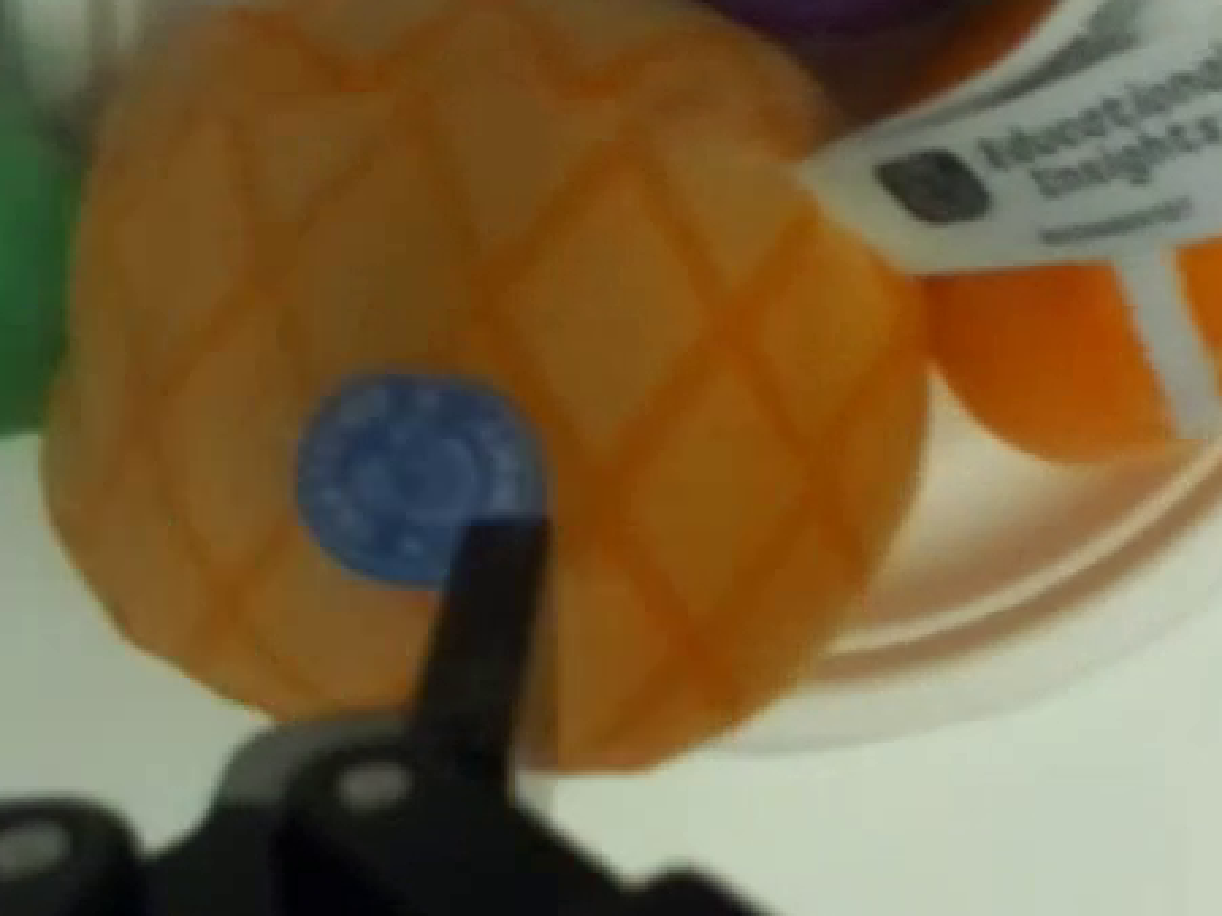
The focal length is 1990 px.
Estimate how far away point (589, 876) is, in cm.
10.2
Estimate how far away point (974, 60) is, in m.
0.225
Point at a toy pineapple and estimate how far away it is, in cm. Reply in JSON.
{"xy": [537, 275], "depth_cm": 18.6}
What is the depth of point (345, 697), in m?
0.201
